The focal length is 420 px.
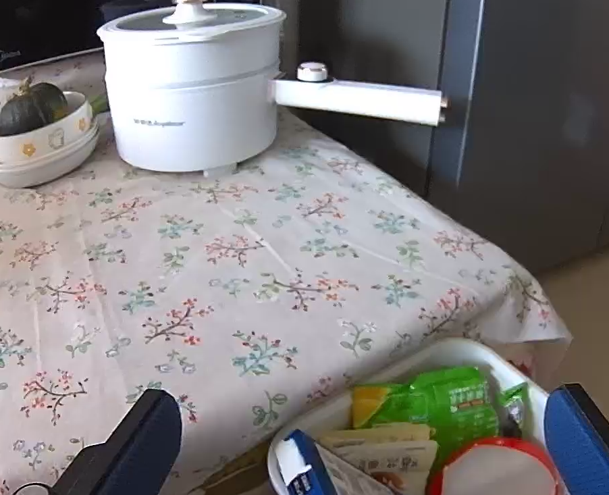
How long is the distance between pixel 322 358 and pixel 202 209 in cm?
24.5

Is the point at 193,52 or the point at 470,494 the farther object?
the point at 193,52

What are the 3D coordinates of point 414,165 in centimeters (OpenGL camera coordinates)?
(16.6, 12.6, -71.3)

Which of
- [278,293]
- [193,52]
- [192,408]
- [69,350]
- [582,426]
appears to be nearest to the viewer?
[582,426]

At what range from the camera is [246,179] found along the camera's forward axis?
1.842 ft

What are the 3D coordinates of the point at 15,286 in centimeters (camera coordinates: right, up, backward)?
(-27.7, -3.7, -40.0)

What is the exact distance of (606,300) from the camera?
0.81 m

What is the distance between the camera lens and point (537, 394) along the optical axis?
35.4 centimetres

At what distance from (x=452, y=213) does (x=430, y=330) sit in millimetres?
332

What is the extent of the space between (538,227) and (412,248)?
1.432ft

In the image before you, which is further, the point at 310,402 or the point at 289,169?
the point at 289,169

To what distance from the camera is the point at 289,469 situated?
29.4 centimetres

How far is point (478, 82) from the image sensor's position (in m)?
0.55

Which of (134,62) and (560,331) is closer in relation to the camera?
(560,331)

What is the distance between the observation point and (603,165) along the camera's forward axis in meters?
0.76

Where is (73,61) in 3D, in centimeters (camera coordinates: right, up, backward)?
(-38.0, 29.2, -67.2)

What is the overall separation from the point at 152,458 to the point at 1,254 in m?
0.47

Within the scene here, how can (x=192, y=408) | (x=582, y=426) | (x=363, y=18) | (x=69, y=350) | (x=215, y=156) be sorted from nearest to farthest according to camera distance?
(x=582, y=426) < (x=192, y=408) < (x=69, y=350) < (x=215, y=156) < (x=363, y=18)

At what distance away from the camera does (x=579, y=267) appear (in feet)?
2.95

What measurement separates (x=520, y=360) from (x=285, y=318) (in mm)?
239

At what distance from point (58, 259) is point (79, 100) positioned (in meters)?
0.28

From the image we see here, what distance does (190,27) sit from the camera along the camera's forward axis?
0.53 meters

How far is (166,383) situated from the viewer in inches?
12.38
